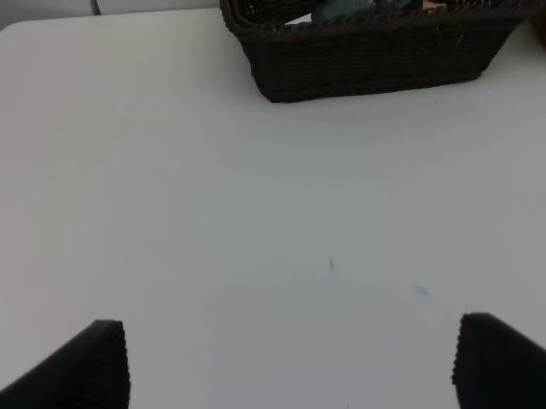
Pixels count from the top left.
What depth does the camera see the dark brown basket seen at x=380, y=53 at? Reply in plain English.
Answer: Looks like 17.6 in.
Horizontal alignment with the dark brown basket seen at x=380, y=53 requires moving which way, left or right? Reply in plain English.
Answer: Right, no doubt.
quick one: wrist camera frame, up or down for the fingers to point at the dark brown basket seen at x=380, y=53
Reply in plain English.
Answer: Up, in the camera frame.
